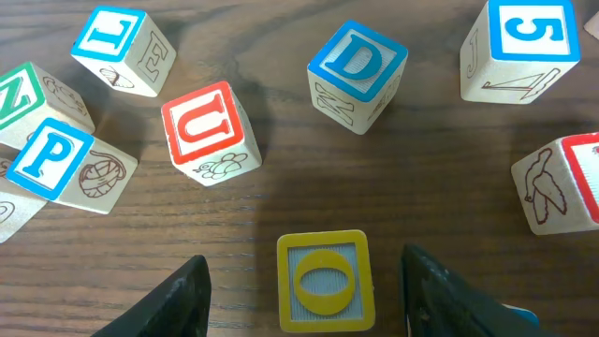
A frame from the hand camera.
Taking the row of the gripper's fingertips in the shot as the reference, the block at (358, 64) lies above it.
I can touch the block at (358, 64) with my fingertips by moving 2.4 cm right, 5.8 cm up and 5.4 cm forward.
